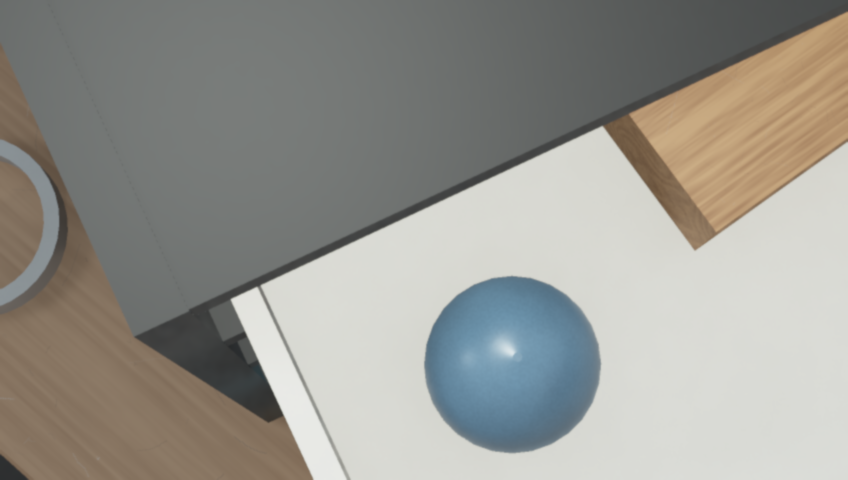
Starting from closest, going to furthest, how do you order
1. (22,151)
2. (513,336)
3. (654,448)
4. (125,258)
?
1. (125,258)
2. (513,336)
3. (654,448)
4. (22,151)

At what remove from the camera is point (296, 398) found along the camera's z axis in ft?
1.633

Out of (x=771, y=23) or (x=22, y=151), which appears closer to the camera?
(x=771, y=23)

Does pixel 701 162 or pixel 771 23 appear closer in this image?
pixel 771 23

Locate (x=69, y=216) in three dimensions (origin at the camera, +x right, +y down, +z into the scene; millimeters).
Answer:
(-185, -12, 941)

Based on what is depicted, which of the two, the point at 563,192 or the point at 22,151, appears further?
the point at 22,151

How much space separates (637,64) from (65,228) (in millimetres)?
514

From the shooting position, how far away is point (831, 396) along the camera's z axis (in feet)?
1.821

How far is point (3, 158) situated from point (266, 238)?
1.606 feet

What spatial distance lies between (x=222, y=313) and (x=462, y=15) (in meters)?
0.134

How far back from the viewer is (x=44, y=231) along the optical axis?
0.915 metres

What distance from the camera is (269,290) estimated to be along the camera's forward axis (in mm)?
558

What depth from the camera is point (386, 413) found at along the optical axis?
1.814ft

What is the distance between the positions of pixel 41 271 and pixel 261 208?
1.519 feet

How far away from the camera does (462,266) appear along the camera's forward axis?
0.560m

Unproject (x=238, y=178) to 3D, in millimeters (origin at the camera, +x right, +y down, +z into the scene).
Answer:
(-49, -16, 476)

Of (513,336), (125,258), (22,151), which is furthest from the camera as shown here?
(22,151)

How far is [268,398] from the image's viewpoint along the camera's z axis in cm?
79.9

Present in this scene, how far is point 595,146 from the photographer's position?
1.857ft

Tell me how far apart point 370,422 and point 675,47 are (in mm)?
153

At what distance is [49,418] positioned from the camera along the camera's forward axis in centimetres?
92.5

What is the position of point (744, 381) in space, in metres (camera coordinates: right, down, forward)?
(0.099, 0.044, 0.555)

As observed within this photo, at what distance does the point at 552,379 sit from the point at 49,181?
1.562 ft
